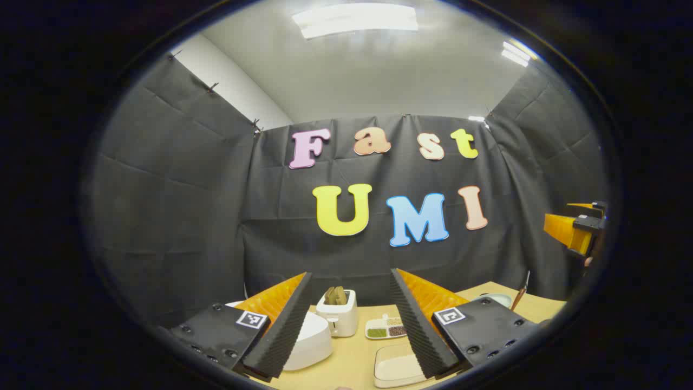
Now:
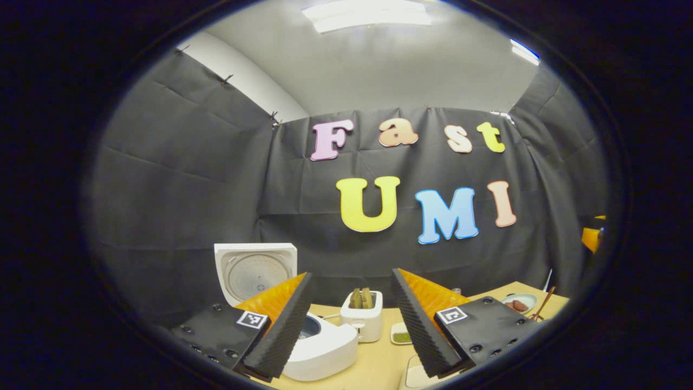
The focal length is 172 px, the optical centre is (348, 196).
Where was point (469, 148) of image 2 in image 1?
[441, 155]
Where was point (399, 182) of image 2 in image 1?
[371, 189]
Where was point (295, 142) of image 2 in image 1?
[275, 150]
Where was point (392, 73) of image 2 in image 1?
[374, 80]
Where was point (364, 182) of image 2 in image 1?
[338, 189]
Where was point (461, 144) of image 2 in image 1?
[432, 152]
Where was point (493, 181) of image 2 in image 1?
[464, 186]
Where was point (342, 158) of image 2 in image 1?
[318, 166]
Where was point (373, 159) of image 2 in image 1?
[347, 167]
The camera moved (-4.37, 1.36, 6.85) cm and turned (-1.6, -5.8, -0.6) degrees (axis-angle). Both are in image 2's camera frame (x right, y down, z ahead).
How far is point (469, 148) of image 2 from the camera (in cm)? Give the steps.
Match in image 1: (441, 155)
Lens distortion: too large to triangulate
Depth ≈ 83.1 cm
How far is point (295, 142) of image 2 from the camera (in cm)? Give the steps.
Match in image 1: (275, 150)
Lens distortion: too large to triangulate
Depth ≈ 120.8 cm
